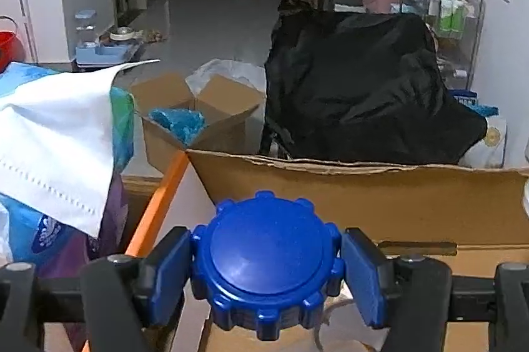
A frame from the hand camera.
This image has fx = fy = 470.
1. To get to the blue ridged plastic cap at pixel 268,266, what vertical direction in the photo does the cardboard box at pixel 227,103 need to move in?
down
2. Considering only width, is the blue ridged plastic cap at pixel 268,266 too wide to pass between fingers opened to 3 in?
nope
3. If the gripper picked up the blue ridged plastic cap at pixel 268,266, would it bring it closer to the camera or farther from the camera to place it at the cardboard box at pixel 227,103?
farther
